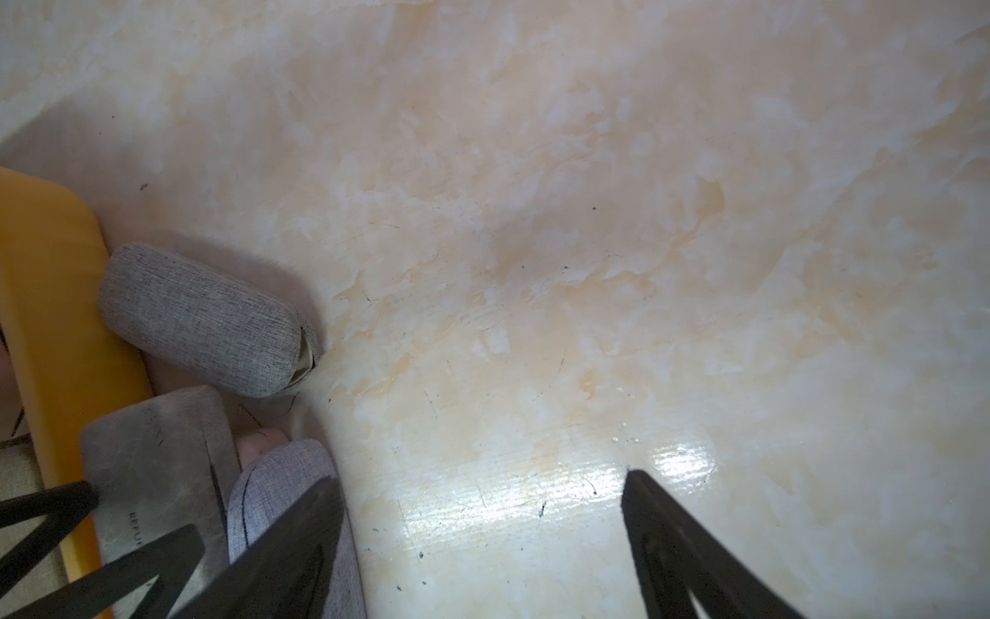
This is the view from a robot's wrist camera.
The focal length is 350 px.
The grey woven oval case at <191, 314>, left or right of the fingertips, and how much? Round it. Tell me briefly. Estimate: 18 centimetres left.
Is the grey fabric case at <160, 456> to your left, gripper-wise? Yes
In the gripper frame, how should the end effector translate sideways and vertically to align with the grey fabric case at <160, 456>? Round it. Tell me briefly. The gripper should go 17 centimetres left and 6 centimetres down.
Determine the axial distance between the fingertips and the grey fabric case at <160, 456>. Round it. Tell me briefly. 7 centimetres more.
